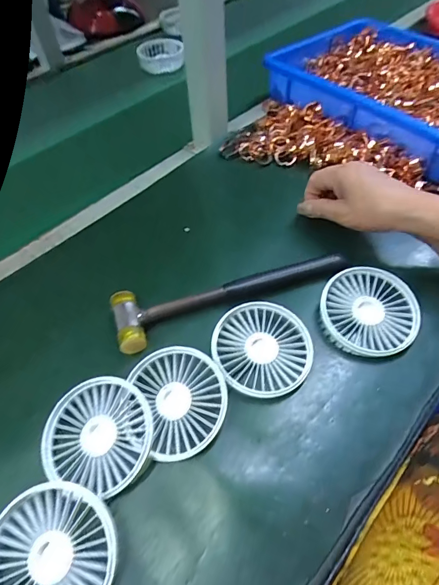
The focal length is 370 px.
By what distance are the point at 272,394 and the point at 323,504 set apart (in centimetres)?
8.6

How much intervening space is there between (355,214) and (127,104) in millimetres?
415

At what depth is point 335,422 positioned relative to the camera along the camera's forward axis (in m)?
0.307

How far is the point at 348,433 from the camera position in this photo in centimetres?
30.2

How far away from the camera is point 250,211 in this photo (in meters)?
0.474

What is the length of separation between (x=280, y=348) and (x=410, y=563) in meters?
0.177

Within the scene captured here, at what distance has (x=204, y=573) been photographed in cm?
24.8

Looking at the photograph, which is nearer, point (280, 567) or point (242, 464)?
point (280, 567)

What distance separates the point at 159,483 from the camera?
0.279 metres

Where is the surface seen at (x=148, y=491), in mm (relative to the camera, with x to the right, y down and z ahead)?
(-53, 147, 277)

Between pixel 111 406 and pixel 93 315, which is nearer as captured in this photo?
pixel 111 406

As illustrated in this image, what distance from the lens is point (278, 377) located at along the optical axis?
32.7 cm

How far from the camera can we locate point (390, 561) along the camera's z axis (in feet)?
0.643

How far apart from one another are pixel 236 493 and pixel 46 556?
0.437 ft

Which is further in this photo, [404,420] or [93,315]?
[93,315]

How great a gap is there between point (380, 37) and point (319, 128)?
0.251 m

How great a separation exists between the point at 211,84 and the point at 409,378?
1.322 feet

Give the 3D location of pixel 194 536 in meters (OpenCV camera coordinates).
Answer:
(-0.018, 0.170, 0.260)

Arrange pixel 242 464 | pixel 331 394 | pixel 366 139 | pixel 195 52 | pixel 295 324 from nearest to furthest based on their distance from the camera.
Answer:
pixel 242 464
pixel 331 394
pixel 295 324
pixel 195 52
pixel 366 139

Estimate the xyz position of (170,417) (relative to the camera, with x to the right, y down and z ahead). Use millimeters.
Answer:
(-40, 101, 302)

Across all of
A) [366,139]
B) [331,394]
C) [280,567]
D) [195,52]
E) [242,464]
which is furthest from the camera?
[366,139]

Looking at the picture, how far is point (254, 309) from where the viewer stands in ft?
1.182

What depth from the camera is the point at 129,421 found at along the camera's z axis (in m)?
0.299
